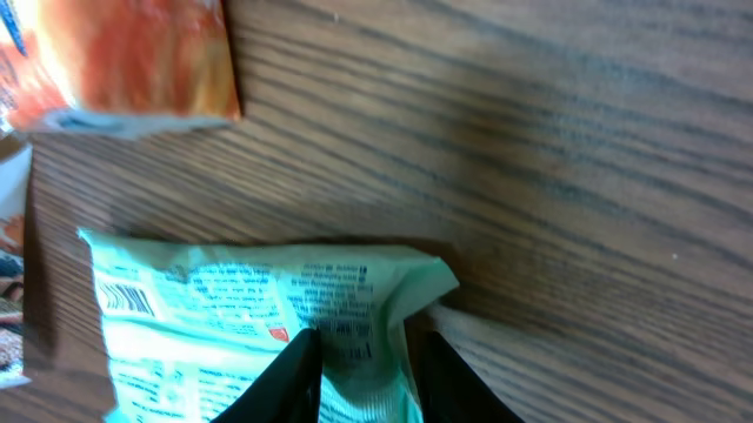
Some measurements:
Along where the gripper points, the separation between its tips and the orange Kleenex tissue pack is 1.3 cm.
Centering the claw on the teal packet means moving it 4.6 cm left and 0.3 cm up.
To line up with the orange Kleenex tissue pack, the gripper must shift left.
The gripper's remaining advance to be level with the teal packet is 1.3 cm.
